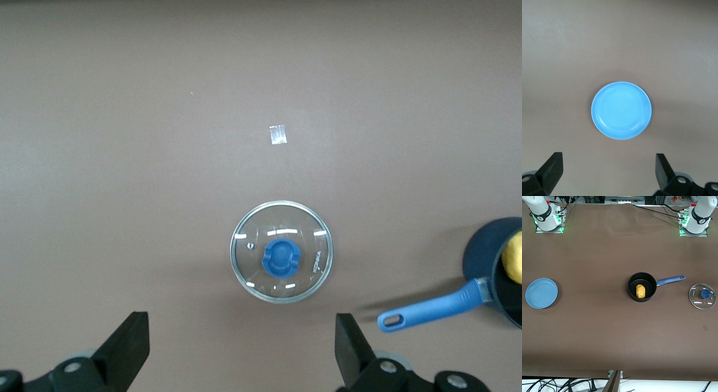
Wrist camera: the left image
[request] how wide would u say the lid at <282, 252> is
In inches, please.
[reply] Best guess: 6.7 in.
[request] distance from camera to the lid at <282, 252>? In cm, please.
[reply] The camera is 48.6 cm from the lid at <282, 252>.
